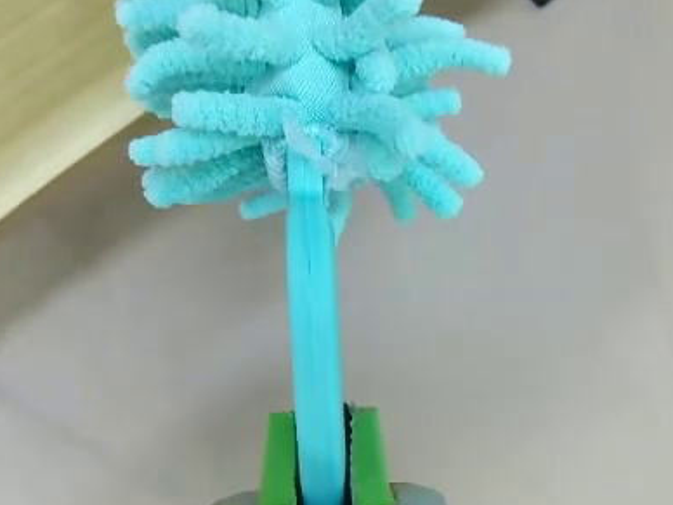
- Need depth of point x=507, y=146 from the camera.
- approximately 34.4 centimetres
- How far is point x=536, y=426 from me, looking through this camera?
- approximately 33.2 centimetres
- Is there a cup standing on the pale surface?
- No, there is no cup in view.
- Point x=627, y=179 is how far from the camera?
- approximately 34.8 centimetres
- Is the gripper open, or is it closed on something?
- Closed on a turquoise handle
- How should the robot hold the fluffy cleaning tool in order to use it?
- Grip it firmly by its smooth handle and leave the soft strands free.
- Depth of the duster handle at x=311, y=313 from the viewer?
- approximately 12.1 centimetres
